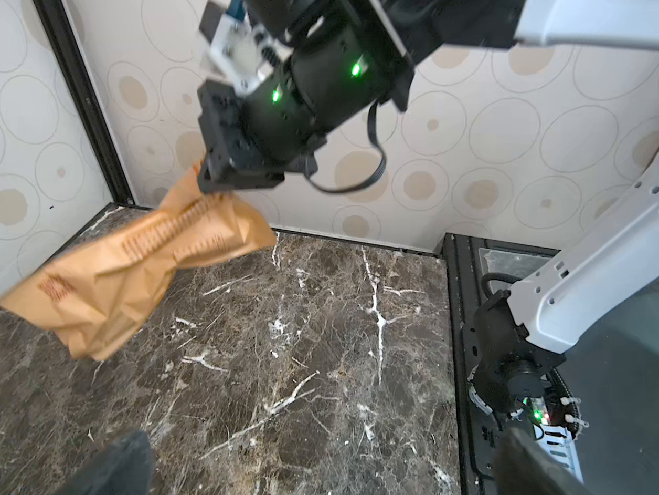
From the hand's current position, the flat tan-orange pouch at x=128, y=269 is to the left.
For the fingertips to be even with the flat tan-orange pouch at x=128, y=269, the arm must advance 223 millimeters.
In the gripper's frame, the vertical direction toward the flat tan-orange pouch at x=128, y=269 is down.
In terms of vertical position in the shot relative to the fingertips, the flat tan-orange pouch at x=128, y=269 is further up.
